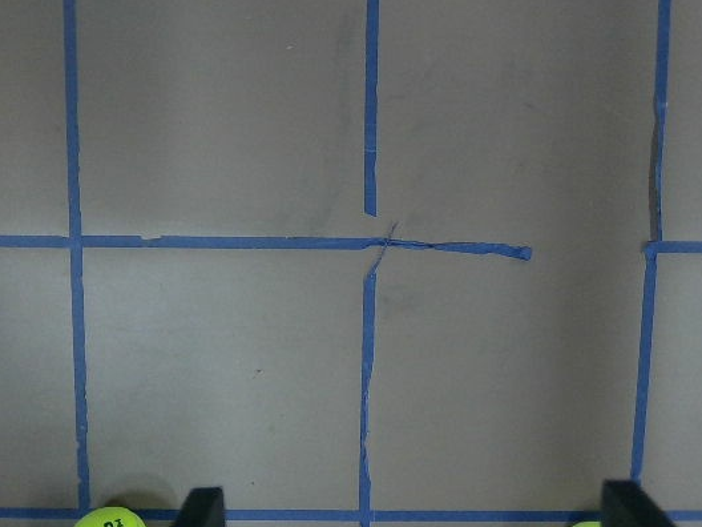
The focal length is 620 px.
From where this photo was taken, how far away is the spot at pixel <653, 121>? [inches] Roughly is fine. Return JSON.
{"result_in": 20}
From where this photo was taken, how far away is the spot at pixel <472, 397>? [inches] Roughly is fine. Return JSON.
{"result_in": 20}
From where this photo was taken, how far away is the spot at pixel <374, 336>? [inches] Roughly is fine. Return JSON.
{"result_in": 20}
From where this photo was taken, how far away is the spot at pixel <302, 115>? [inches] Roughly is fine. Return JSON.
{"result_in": 20}
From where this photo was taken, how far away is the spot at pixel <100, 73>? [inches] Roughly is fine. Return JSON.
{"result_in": 20}
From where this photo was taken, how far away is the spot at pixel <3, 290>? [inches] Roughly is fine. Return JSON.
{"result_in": 20}
